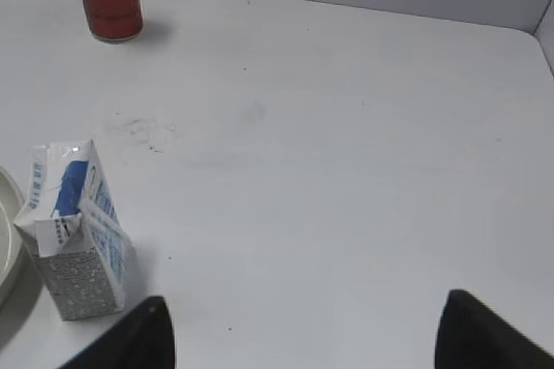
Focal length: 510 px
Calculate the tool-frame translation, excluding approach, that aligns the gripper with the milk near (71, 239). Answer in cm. It's 13.2 cm to the left and 5.2 cm down.
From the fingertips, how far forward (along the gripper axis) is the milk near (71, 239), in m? Something like 0.166 m.
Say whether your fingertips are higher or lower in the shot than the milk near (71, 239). In the shot, the fingertips appear lower than the milk near (71, 239).
